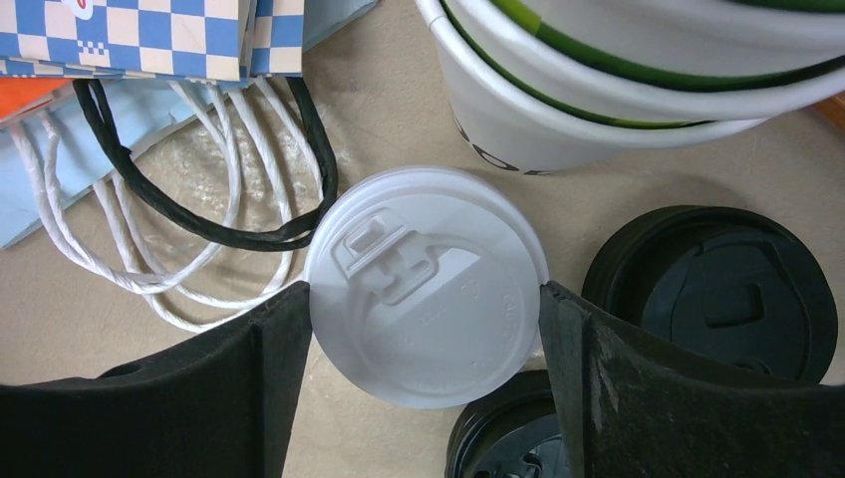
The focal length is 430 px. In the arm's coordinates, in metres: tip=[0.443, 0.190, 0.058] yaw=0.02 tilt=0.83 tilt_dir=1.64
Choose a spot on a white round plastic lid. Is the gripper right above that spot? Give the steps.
White round plastic lid: pixel (426, 269)
Spot straight below the gripper: (425, 290)
Gap right in the picture ≈ 0.001 m
Gap up in the picture ≈ 0.008 m
Picture right, in the arm's axes = (cos(yaw), sin(yaw)) = (cos(0.02), sin(0.02)) = (1.000, 0.020)
Picture up, in the arm's axes = (-sin(yaw), cos(yaw)) = (-0.020, 1.000)
Move = gap right × picture right + gap up × picture up = 0.001 × (1.000, 0.020) + 0.008 × (-0.020, 1.000) = (0.001, 0.008) m
New position = tip + move = (0.443, 0.190) + (0.001, 0.008) = (0.444, 0.198) m
Distance to move = √(0.001² + 0.008²) = 0.008 m
Lined up (within 0.02 m)? 0.008 < 0.02, so yes
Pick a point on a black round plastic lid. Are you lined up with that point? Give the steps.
Black round plastic lid: pixel (705, 274)
Spot straight below the gripper: (425, 290)
Gap right in the picture ≈ 0.100 m
Gap up in the picture ≈ 0.005 m
Picture right, in the arm's axes = (cos(yaw), sin(yaw)) = (cos(0.02), sin(0.02)) = (1.000, 0.020)
Picture up, in the arm's axes = (-sin(yaw), cos(yaw)) = (-0.020, 1.000)
Move = gap right × picture right + gap up × picture up = 0.100 × (1.000, 0.020) + 0.005 × (-0.020, 1.000) = (0.100, 0.007) m
New position = tip + move = (0.443, 0.190) + (0.100, 0.007) = (0.543, 0.197) m
Distance to move = √(0.100² + 0.007²) = 0.100 m
Lined up (within 0.02 m)? 0.100 ≥ 0.02, so no
